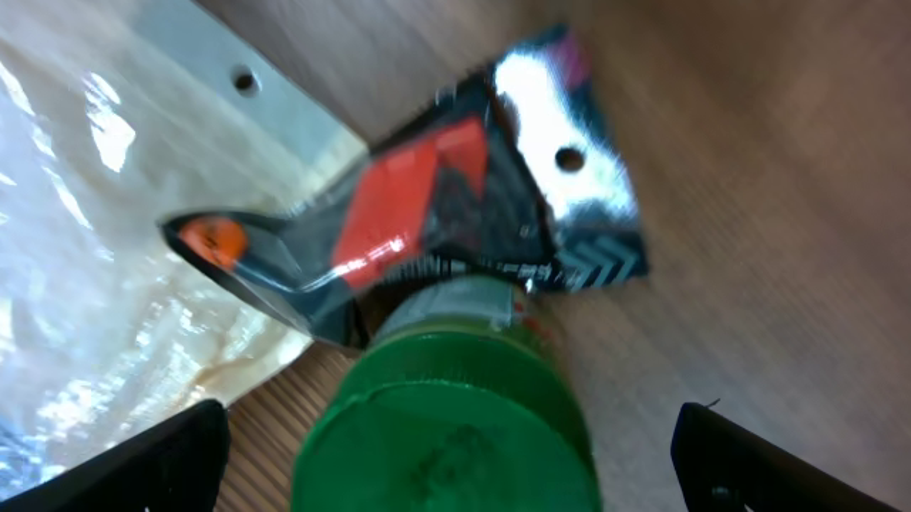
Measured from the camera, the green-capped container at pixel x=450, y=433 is 9.0 cm away.
